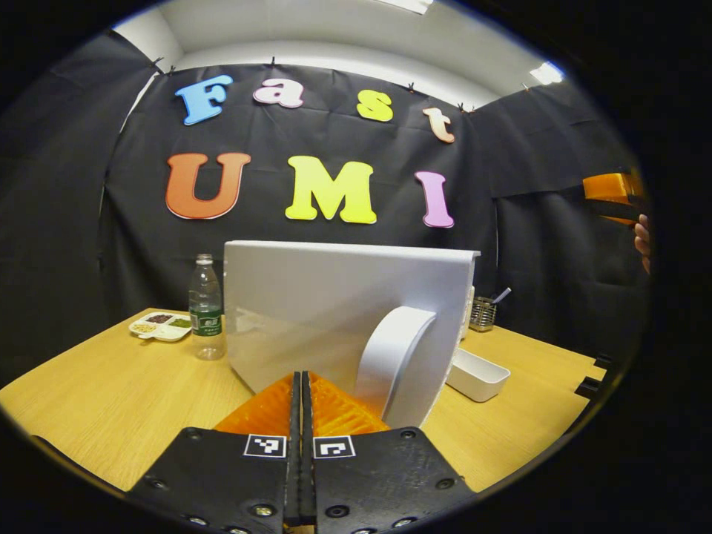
Depth of the spot at pixel <110, 308> from the viewer? -> about 44.6 centimeters
Depth of the sectioned dish at <161, 325> from the viewer? -> about 39.0 centimeters
Depth of the spot at pixel <460, 175> from the viewer? -> about 98.4 centimeters
Depth of the microwave door at <348, 311> from the viewer? -> about 15.1 centimeters
Depth of the spot at pixel <466, 233> from the viewer? -> about 96.9 centimeters
Depth of the spot at pixel <500, 288> from the viewer? -> about 97.2 centimeters
